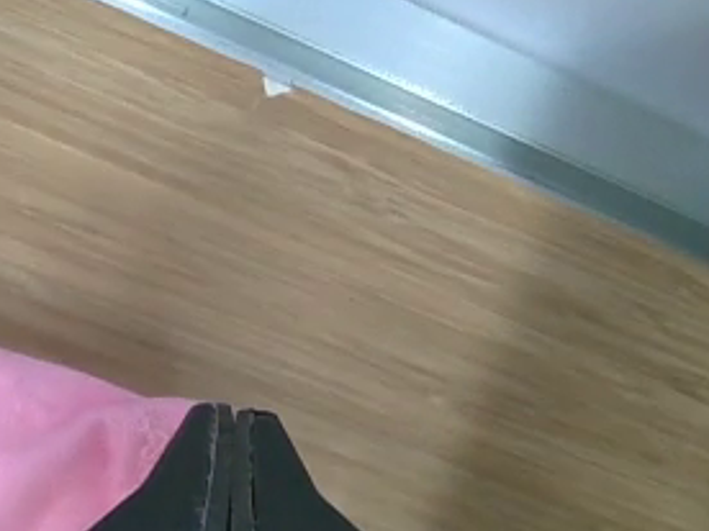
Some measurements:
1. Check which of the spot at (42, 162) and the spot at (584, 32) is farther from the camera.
the spot at (584, 32)
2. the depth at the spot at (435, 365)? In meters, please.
0.219 m
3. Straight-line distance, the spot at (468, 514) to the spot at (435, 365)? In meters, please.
0.033 m
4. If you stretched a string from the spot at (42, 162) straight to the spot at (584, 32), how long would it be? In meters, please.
0.124 m
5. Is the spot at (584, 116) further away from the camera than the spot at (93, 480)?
yes
